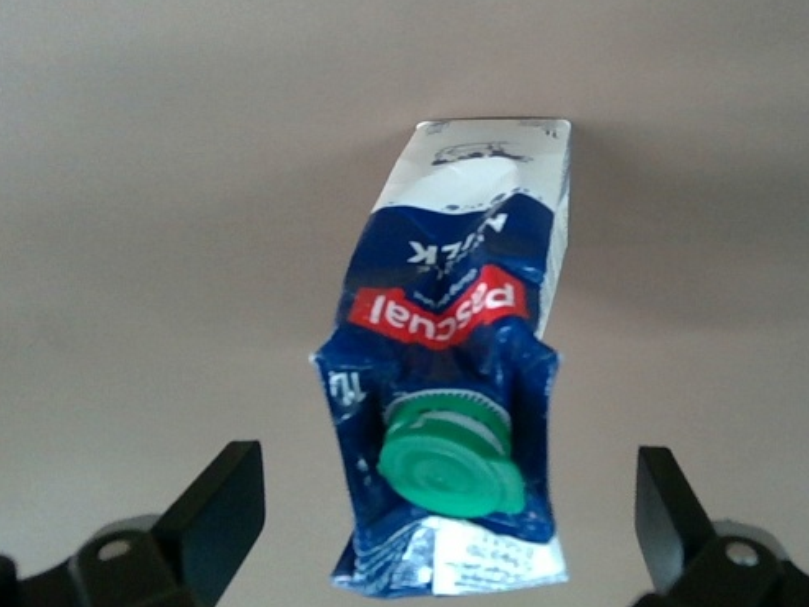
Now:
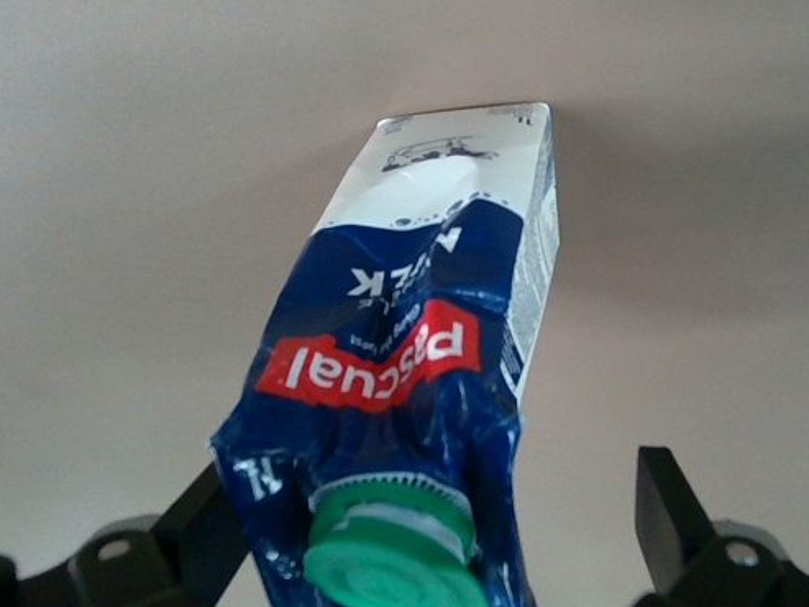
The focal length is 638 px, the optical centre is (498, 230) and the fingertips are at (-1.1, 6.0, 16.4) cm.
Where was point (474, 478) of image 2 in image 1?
[517, 401]
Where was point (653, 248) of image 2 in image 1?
[651, 257]
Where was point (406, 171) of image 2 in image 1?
[453, 166]
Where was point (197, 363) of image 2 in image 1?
[225, 330]
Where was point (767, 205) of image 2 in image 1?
[758, 227]
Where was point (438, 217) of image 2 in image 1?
[483, 206]
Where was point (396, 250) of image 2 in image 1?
[446, 229]
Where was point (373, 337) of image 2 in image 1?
[431, 294]
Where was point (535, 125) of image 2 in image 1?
[560, 138]
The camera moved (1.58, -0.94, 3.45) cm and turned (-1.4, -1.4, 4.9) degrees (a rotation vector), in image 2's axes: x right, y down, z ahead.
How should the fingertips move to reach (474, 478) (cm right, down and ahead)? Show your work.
In image 1: (517, 401)
Lens distortion: small
With the camera's turn undone = (517, 401) rotated by (1.4, 1.4, -4.9) degrees = (546, 382)
Shift in y = 382 - 478 = -96 px
Pixels from centre = 382 - 230 = 152 px
Depth = (focal length × move down - pixels from centre × move ahead) / shift = (638 × (-0.94) - 152 × 3.45) / (-96) = (-599.72 - 524.4) / (-96) = -1124.12 / (-96) = 11.7 cm
Right of the camera = (x - centre x) × depth / focal length = (474 - 498) × 11.7 / 638 = -0.4 cm
Down from the camera = (y - centre y) × depth / focal length = (478 - 230) × 11.7 / 638 = 4.5 cm
Offset = (right, down, depth) - fingertips = (-0.4, 4.5, 11.7) - (-1.1, 6.0, 16.4) = (0.7, -1.5, -4.7) cm
Between the fingers? no
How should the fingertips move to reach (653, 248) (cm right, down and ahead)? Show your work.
In image 1: (651, 257)
Lens distortion: small
With the camera's turn undone = (651, 257) rotated by (1.4, 1.4, -4.9) degrees = (669, 228)
Shift in y = 228 - 248 = -20 px
Pixels from centre = 228 - 230 = -2 px
Depth = (focal length × move down - pixels from centre × move ahead) / shift = (638 × (-0.94) - (-2) × 3.45) / (-20) = (-599.72 - (-6.9)) / (-20) = -592.82 / (-20) = 29.6 cm
Right of the camera = (x - centre x) × depth / focal length = (653 - 498) × 29.6 / 638 = 7.2 cm
Down from the camera = (y - centre y) × depth / focal length = (248 - 230) × 29.6 / 638 = 0.8 cm
Offset = (right, down, depth) - fingertips = (7.2, 0.8, 29.6) - (-1.1, 6.0, 16.4) = (8.3, -5.2, 13.2) cm
Between the fingers? no
